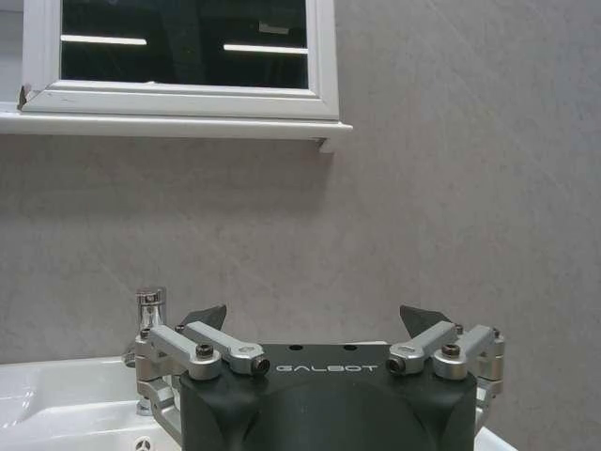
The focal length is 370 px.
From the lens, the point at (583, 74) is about 81.4 centimeters away.
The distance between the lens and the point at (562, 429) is 73.0 centimeters.
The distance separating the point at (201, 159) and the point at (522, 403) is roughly 78.8 centimeters.
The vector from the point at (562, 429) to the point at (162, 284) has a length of 83.0 centimeters.
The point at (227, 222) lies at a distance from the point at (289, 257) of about 13.1 centimeters.
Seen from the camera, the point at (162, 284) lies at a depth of 64.8 centimeters.
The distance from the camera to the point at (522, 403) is 72.5 centimeters.
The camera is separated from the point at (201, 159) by 67.5 centimeters.
